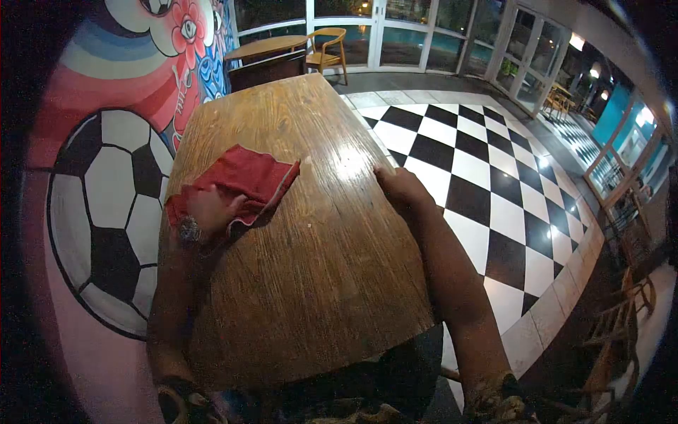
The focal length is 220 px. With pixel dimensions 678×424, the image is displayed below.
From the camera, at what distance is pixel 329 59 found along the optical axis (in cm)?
196.4

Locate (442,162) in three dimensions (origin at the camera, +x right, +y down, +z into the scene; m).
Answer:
(0.745, -0.437, 1.640)

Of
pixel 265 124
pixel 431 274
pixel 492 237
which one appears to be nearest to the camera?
pixel 431 274

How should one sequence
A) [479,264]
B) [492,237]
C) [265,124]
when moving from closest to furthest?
[265,124], [479,264], [492,237]

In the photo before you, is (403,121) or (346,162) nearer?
(346,162)

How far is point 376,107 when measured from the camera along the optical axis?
2.01 m

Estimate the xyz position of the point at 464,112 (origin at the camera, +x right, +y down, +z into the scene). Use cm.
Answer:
(131.9, -122.0, 210.7)

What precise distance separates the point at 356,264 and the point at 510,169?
1997mm

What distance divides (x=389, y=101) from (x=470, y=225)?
61.33 inches

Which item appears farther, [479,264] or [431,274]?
[479,264]

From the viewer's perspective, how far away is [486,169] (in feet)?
5.38

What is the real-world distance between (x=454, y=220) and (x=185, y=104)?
163.3cm

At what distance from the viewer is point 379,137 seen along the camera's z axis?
171.9cm

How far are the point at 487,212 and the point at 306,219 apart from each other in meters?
1.47

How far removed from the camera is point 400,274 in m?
0.39

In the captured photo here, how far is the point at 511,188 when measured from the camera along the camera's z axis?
1.58m

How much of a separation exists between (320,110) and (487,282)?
122.9 centimetres

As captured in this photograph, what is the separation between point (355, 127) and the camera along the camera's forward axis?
0.62 meters

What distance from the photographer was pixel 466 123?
1.97 m

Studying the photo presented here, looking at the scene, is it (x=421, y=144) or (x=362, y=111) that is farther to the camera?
(x=362, y=111)

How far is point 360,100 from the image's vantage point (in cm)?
210.3

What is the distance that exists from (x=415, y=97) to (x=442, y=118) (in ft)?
1.33

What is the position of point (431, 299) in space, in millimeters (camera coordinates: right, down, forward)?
(145, 153, 357)
